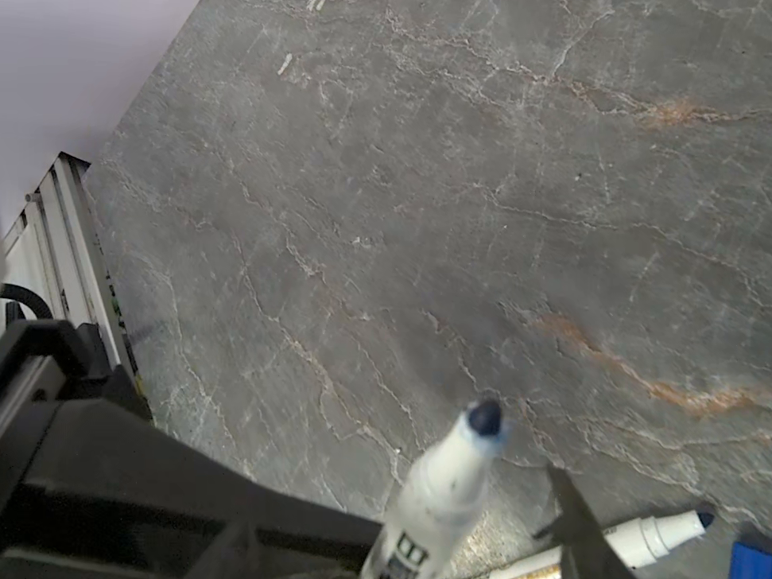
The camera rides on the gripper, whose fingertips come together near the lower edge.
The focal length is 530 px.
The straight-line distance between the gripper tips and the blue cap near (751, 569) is 14 cm.
